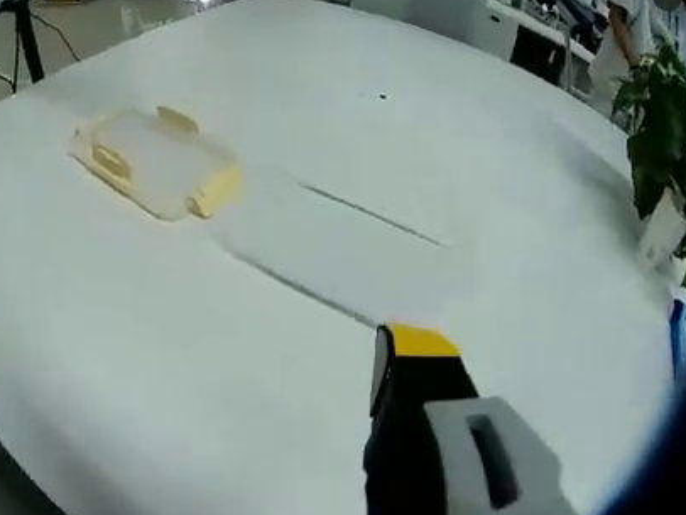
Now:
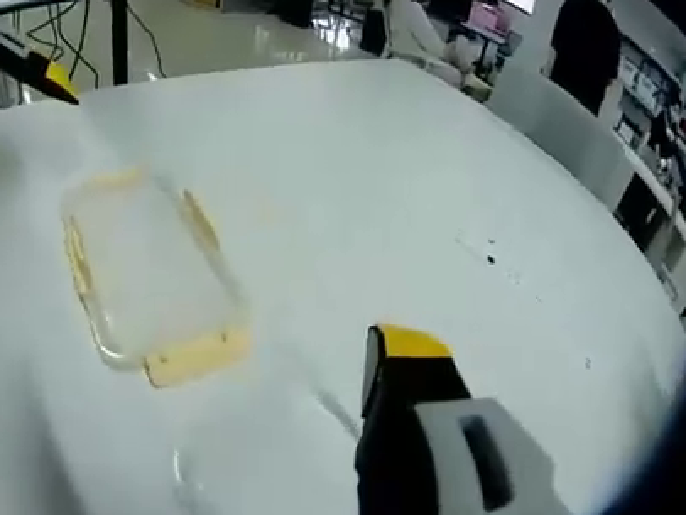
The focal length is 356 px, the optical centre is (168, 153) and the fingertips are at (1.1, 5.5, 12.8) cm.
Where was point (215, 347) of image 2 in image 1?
[226, 180]
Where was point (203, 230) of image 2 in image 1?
[183, 126]
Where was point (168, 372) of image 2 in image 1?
[208, 203]
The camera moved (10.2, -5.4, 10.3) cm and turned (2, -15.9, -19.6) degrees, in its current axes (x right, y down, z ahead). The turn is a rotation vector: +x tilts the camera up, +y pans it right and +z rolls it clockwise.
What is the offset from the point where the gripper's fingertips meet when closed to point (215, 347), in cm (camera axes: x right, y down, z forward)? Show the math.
Same point in image 1: (226, 180)
Lens distortion: too large to triangulate
Estimated depth ≈ 20.3 cm
Right of the camera ≈ 3.0 cm
Down from the camera ≈ 12.4 cm
From the fingertips = (right, down, depth) − fingertips = (3.0, 12.4, 20.3) − (1.1, 5.5, 12.8) = (1.9, 6.9, 7.5) cm
Between the fingers? no
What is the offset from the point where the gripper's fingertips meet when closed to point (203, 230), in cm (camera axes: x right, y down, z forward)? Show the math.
Same point in image 1: (183, 126)
Lens distortion: small
With the camera's turn undone = (183, 126) rotated by (-2, 15.9, 19.6) degrees = (290, 162)
Disparity in x = 290 − 203 = 87 px
Pixels from centre = 290 − 168 = 122 px
Depth = (focal length × move right − pixels from centre × move ahead) / disparity = (356 × 10.2 − 122 × 10.3) / 87 = (3631.2 − 1256.6) / 87 = 2374.6 / 87 = 27.3 cm
Right of the camera ≈ 2.8 cm
Down from the camera ≈ 6.0 cm
From the fingertips = (right, down, depth) − fingertips = (2.8, 6.0, 27.3) − (1.1, 5.5, 12.8) = (1.7, 0.5, 14.5) cm
Between the fingers? no
